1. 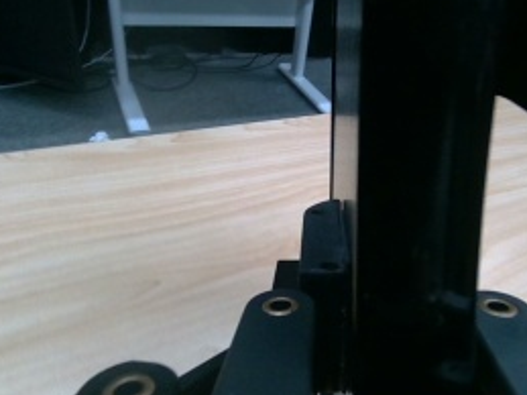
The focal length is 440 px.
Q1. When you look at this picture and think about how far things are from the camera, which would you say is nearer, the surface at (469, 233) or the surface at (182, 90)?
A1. surface at (469, 233)

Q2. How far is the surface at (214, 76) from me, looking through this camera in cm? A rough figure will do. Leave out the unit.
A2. 198

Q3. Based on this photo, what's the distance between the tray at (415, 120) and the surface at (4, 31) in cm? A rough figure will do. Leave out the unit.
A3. 175

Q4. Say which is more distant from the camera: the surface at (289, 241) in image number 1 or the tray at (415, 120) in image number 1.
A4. surface at (289, 241) in image number 1

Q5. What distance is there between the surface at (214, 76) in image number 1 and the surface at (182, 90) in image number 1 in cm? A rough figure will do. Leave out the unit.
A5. 21

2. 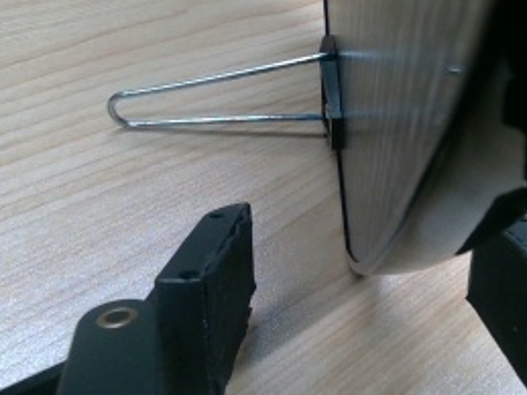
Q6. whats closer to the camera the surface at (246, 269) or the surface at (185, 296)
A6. surface at (185, 296)

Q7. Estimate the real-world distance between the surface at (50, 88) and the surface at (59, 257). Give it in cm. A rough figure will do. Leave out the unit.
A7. 7

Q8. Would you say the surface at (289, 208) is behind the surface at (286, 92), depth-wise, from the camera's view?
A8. No

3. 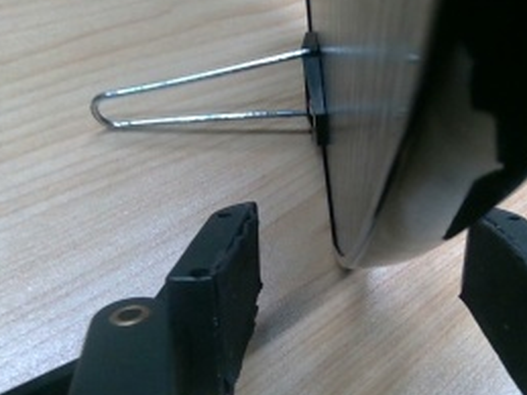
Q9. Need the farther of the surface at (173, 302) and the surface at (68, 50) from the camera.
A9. surface at (68, 50)

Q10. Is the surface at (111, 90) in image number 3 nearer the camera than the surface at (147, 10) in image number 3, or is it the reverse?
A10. surface at (111, 90) in image number 3

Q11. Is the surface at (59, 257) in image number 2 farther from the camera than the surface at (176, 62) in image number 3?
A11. No

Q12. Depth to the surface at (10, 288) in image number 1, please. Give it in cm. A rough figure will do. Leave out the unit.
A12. 29

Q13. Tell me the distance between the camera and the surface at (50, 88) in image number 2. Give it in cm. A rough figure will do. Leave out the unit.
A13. 16

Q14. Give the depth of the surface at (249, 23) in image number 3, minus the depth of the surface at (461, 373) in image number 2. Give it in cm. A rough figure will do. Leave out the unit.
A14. 9

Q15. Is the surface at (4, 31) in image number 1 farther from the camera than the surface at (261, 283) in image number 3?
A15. Yes

